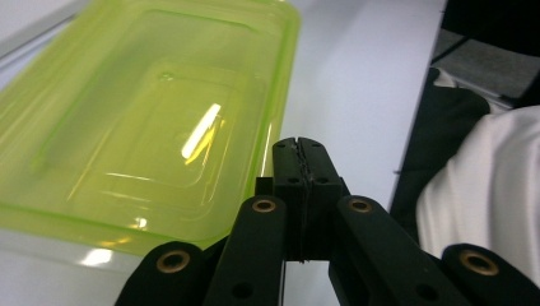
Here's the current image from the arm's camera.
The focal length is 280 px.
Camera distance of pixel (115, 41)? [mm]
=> Estimated at 204 mm.
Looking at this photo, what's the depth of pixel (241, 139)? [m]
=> I'd estimate 0.169 m.
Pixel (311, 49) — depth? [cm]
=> Roughly 21.8 cm from the viewpoint.
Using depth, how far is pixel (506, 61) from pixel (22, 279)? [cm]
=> Straight line: 143.9 cm.
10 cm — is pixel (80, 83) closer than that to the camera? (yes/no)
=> no
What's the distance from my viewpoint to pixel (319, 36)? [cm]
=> I'd estimate 22.7 cm.
